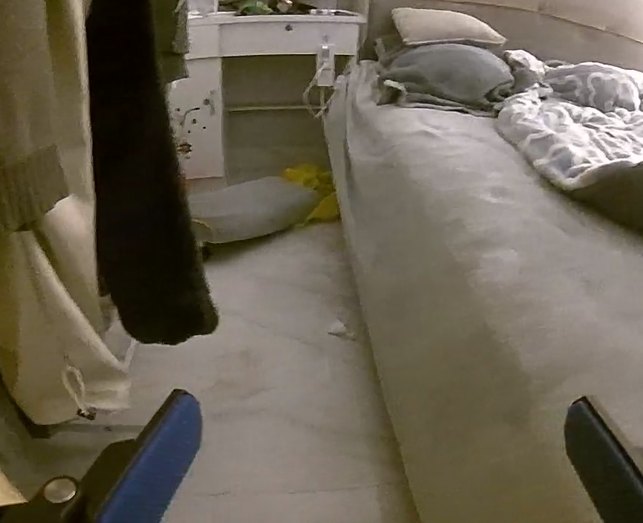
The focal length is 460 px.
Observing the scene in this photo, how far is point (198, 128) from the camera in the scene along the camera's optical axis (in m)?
1.546

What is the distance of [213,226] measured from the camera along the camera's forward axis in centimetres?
125.6

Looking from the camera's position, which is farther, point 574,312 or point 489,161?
point 489,161

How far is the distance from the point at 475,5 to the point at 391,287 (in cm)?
135.9

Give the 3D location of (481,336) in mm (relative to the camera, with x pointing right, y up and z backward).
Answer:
(153, -72, -416)

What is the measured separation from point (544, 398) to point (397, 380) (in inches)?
14.11

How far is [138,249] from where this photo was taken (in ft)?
1.647

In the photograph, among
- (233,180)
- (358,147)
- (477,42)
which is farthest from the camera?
(233,180)

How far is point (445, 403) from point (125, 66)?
49.9 cm

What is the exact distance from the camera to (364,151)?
3.479ft

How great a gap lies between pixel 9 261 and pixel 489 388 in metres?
0.468

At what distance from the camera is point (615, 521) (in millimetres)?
70

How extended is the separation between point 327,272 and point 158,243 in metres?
0.755

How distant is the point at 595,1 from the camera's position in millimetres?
1502

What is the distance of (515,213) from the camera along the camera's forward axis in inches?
21.44

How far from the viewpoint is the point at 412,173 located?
760mm

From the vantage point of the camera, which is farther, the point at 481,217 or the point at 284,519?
the point at 284,519

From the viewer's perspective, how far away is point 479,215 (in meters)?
0.555

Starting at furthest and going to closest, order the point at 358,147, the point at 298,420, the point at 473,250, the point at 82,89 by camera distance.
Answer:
1. the point at 358,147
2. the point at 298,420
3. the point at 473,250
4. the point at 82,89

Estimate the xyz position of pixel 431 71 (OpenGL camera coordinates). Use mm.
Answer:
(291, 527, -1161)

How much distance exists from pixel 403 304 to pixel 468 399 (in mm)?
256

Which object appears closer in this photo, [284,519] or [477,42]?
[284,519]

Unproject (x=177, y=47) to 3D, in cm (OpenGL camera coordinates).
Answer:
(-31.9, 45.3, -87.0)
